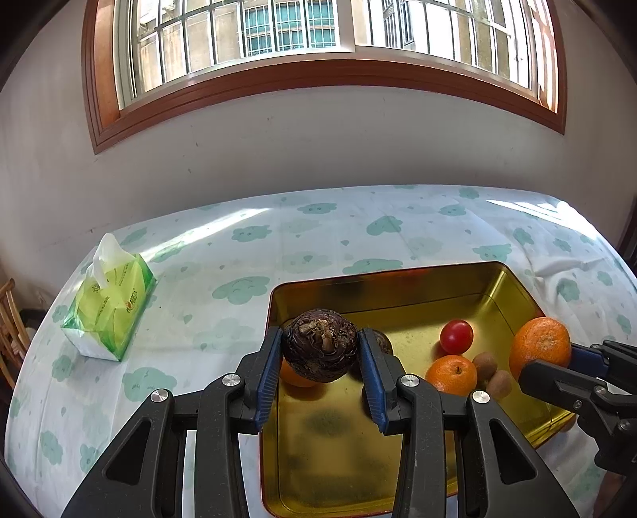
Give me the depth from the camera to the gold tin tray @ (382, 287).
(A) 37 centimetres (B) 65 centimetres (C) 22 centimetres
(C)
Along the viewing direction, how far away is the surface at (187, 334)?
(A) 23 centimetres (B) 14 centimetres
(A)
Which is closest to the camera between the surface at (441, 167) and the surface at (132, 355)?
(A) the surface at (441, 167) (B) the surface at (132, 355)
(B)
